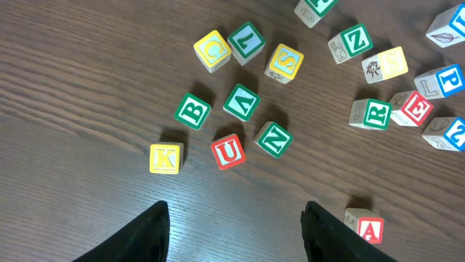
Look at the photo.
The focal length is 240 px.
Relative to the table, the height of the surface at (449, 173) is 0 inches.
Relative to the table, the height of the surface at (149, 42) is 0 inches.
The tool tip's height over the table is 7 inches.
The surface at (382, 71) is 1 inch above the table.
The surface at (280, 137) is 1 inch above the table.
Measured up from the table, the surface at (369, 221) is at 1 inch.
